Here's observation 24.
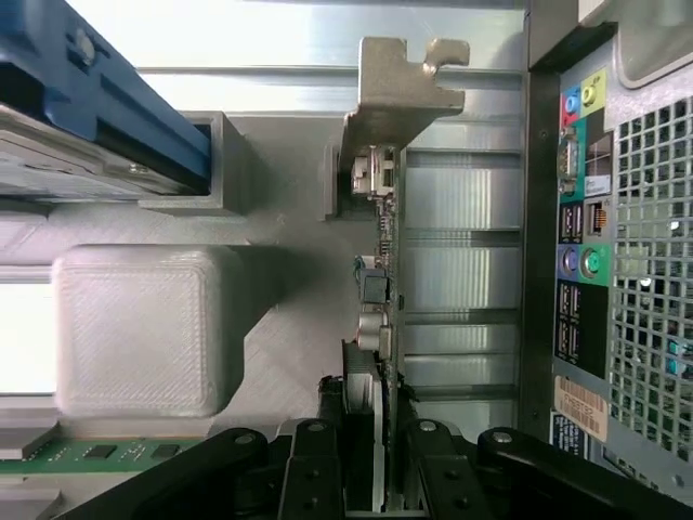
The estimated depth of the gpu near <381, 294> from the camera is 0.136 meters.
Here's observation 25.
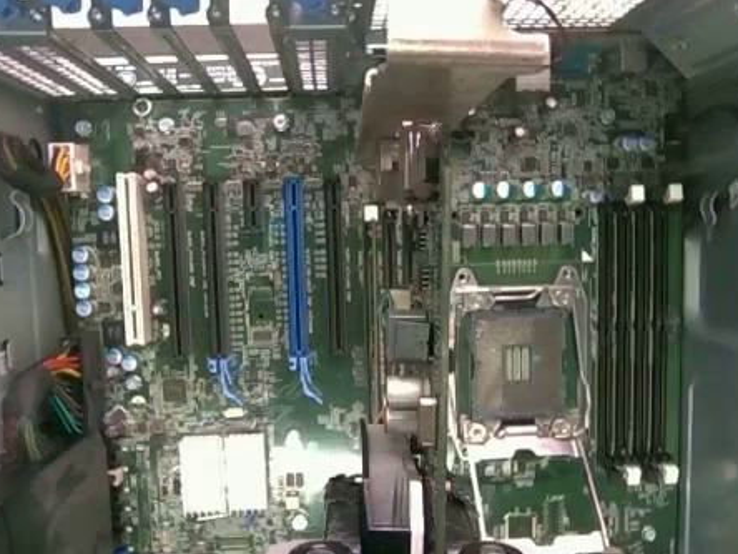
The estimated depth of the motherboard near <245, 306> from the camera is 0.340 meters.
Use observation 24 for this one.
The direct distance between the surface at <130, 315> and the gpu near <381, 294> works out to 0.083 meters.
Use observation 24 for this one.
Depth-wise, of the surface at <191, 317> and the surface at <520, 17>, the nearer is the surface at <191, 317>.
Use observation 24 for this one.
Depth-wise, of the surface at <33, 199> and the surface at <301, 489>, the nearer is the surface at <301, 489>.
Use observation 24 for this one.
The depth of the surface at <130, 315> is 0.066 meters.
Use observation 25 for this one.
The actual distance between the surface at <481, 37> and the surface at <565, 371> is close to 0.281 meters.
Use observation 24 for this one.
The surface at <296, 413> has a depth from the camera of 0.211 meters.
